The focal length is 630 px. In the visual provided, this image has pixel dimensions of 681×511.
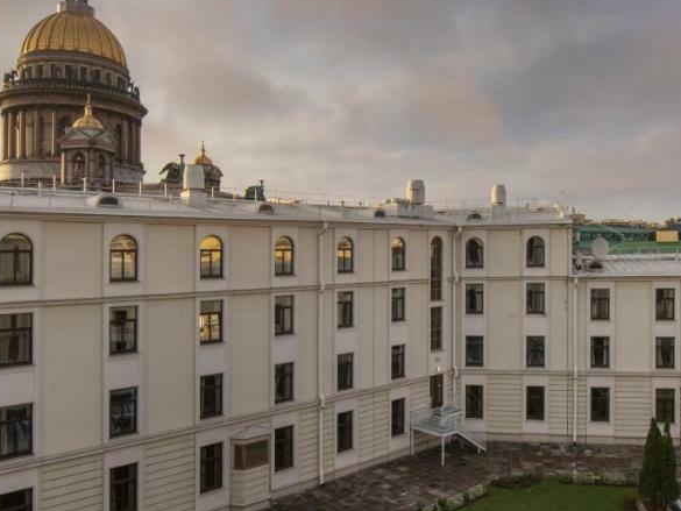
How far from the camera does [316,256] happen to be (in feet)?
96.9

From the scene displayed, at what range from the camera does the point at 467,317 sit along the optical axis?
117 feet

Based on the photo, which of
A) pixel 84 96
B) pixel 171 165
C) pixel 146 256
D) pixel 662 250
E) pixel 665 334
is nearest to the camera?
pixel 146 256

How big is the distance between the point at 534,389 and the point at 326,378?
41.7ft

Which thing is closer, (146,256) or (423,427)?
(146,256)

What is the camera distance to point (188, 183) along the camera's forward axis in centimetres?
2958

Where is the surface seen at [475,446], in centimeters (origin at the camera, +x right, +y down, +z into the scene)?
(752, 1048, 3359)

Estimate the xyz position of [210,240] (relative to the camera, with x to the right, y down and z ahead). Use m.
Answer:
(-4.96, -0.56, 26.39)

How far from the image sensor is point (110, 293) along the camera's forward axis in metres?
24.0

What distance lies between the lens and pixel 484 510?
25.6 m

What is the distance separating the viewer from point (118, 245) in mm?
24267

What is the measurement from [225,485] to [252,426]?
2.52 m

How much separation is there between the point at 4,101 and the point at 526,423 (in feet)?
151

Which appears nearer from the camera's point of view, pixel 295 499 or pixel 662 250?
pixel 295 499

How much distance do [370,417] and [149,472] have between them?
10.9 metres

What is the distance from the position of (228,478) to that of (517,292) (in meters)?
18.0

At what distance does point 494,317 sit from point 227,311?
15752 mm

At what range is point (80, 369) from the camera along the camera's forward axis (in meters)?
23.5

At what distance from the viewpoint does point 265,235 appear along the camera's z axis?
27793 mm

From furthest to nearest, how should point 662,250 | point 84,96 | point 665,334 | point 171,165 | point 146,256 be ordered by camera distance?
point 171,165 > point 84,96 > point 662,250 > point 665,334 > point 146,256

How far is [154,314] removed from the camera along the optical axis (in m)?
25.1

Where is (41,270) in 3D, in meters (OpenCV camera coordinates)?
(-9.59, 0.55, 22.65)

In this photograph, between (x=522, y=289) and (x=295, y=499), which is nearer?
(x=295, y=499)
